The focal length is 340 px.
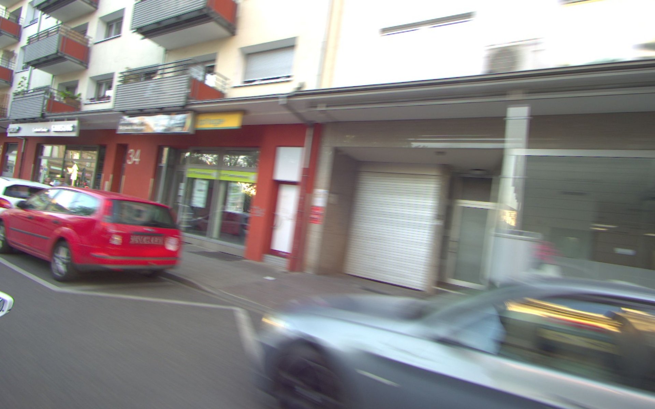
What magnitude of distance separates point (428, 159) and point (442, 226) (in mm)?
1782

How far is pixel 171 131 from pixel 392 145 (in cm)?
653

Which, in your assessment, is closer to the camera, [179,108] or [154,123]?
[179,108]

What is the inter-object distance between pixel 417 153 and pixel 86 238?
6658 mm

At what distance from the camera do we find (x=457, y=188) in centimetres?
958

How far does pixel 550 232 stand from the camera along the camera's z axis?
10444 mm

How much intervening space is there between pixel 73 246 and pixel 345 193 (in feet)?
20.4

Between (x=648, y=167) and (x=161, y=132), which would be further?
(x=161, y=132)

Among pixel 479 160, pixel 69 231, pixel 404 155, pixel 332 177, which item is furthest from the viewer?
pixel 332 177

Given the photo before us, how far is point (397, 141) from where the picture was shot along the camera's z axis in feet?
25.7

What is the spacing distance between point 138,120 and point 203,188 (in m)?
2.95

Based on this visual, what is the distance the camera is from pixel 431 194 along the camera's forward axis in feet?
29.0

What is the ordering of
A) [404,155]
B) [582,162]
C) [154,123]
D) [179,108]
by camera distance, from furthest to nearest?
[154,123] → [179,108] → [404,155] → [582,162]

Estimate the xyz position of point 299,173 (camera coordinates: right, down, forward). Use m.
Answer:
(-0.80, -1.04, 9.07)

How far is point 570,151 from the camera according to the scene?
6.09 metres

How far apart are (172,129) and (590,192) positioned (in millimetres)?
11829

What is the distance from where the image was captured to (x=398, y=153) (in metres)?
8.18

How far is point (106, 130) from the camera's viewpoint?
14.4 m

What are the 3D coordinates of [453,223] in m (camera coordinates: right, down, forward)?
(3.52, 0.26, 9.54)

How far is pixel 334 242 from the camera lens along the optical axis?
919 centimetres

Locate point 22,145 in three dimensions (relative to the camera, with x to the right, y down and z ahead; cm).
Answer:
(-1759, -375, 1929)

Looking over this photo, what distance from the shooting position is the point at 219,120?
9328 mm

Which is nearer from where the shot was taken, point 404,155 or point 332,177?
point 404,155
